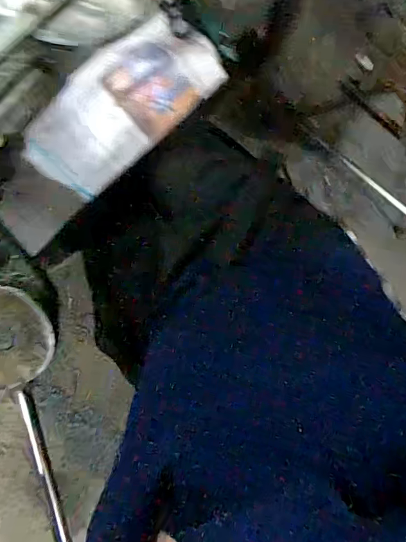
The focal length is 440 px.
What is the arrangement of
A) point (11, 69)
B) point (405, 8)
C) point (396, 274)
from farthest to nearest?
point (396, 274)
point (405, 8)
point (11, 69)

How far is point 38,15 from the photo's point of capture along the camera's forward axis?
36.6 centimetres

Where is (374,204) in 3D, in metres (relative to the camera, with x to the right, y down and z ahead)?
(0.239, -0.095, 0.628)

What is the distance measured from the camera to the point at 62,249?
1.889 feet

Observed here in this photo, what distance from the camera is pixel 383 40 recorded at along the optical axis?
56.5 centimetres

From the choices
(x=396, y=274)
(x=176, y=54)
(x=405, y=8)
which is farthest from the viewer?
(x=396, y=274)

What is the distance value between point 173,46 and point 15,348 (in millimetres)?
363

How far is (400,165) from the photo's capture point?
0.61 meters

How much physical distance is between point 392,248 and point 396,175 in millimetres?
101

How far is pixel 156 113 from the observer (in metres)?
0.51

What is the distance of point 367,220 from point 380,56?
21.7 centimetres

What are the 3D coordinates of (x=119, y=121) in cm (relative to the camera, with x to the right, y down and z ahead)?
(-9.8, -17.6, 50.1)

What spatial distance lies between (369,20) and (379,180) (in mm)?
207

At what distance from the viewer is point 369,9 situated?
55.2 cm

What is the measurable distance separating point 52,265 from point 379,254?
45.4 cm

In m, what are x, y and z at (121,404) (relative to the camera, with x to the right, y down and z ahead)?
(-0.116, 0.186, 0.626)

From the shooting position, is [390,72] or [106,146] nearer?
[106,146]

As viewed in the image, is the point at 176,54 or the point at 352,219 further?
the point at 352,219

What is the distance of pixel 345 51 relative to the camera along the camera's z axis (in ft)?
1.88

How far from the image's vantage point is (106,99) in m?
0.49

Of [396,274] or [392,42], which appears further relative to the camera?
[396,274]

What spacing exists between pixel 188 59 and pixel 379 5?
0.869 ft

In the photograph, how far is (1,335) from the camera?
1.386 feet
